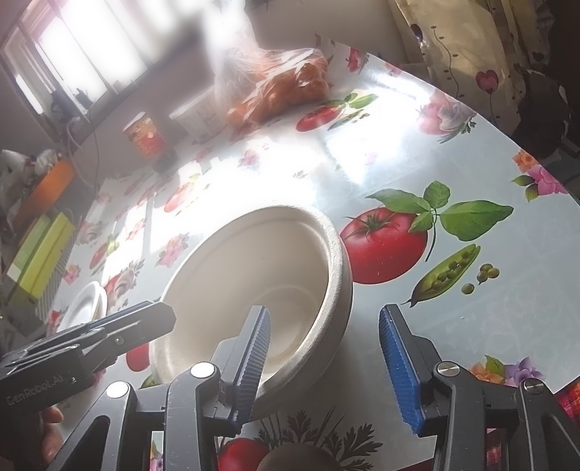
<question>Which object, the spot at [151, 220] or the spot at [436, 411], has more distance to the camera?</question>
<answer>The spot at [151, 220], by depth.</answer>
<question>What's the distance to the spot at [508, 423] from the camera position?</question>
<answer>Approximately 2.1 in.</answer>
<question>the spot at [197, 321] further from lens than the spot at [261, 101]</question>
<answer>no</answer>
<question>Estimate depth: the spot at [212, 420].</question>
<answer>2.5 in.</answer>
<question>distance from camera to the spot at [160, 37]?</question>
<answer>The depth is 25.5 in.</answer>
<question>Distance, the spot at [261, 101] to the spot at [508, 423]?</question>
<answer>About 19.8 in apart.</answer>
